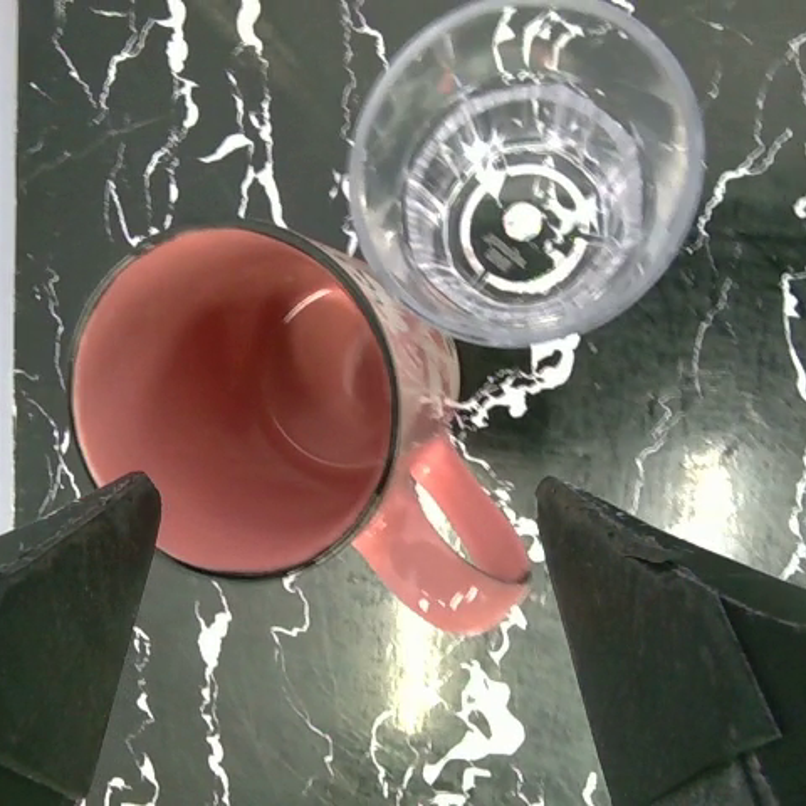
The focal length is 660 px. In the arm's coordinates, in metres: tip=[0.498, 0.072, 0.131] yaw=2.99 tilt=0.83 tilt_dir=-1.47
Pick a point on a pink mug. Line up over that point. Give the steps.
Pink mug: at (249, 373)
Spot straight below the gripper: (349, 494)
Offset right in the image ~ -0.065 m
Offset up in the image ~ 0.027 m
Image right, in the arm's axes = (cos(yaw), sin(yaw)) = (cos(2.99), sin(2.99)) = (-0.989, 0.151)
Image up, in the arm's axes = (-sin(yaw), cos(yaw)) = (-0.151, -0.989)
Move = offset right * image right + offset up * image up = -0.065 * (-0.989, 0.151) + 0.027 * (-0.151, -0.989) = (0.060, -0.037) m
New position = tip + move = (0.498, 0.072) + (0.060, -0.037) = (0.558, 0.035) m
Distance to move = sqrt(0.060**2 + (-0.037)**2) = 0.070 m
Lined up to begin with (within 0.02 m)? 0.070 >= 0.02, so no
